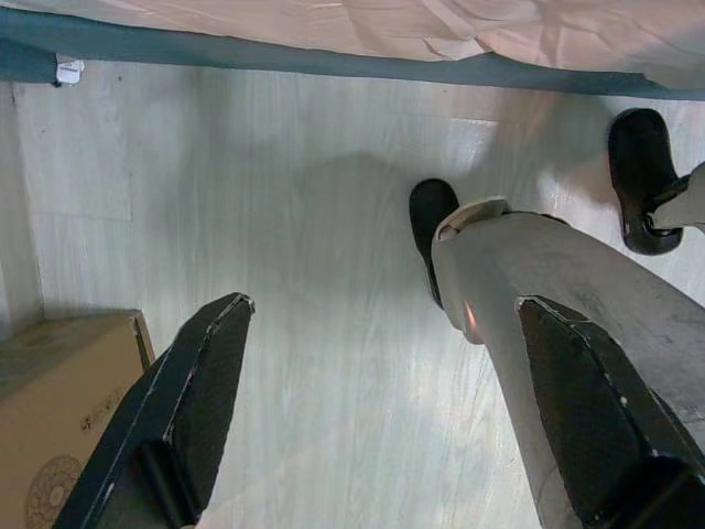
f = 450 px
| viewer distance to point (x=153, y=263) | 67.4 centimetres |
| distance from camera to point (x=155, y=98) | 61.2 centimetres |
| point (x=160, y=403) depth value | 7.0 centimetres |
